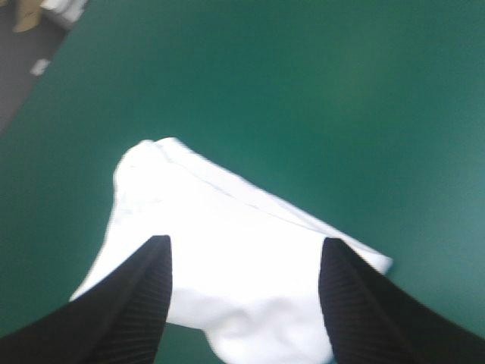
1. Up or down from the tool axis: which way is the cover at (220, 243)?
down
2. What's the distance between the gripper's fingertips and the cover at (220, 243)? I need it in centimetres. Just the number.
20.9
